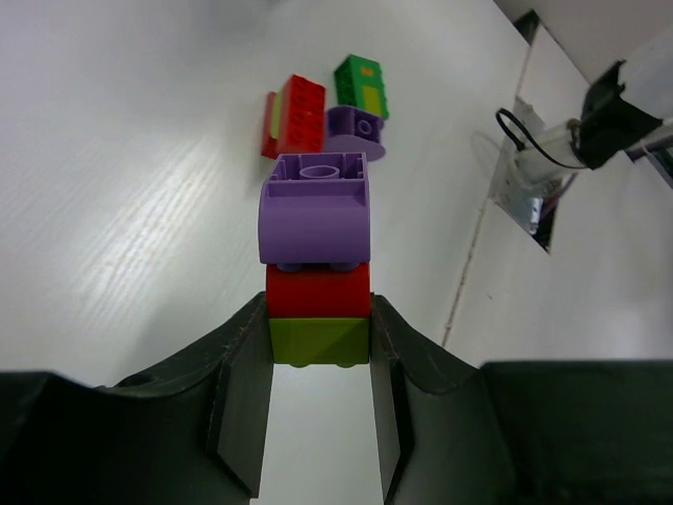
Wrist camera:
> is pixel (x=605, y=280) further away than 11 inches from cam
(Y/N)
Y
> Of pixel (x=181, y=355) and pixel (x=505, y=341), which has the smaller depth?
pixel (x=181, y=355)
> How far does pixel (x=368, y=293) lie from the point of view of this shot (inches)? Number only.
4.9
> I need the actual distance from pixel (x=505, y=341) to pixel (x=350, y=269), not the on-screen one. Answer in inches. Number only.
15.9
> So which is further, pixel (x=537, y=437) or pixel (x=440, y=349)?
pixel (x=440, y=349)
